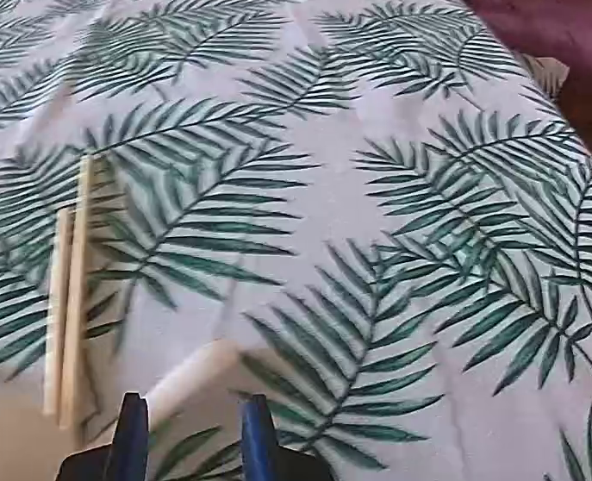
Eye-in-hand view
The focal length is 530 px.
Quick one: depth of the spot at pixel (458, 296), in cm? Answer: 21.9 cm
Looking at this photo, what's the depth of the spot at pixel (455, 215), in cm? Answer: 25.5 cm
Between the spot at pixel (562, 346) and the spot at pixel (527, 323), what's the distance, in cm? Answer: 1.9 cm
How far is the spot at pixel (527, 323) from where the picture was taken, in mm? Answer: 208 mm
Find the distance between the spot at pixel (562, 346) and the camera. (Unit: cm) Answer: 20.2 cm
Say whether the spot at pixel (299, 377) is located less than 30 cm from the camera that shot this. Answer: yes
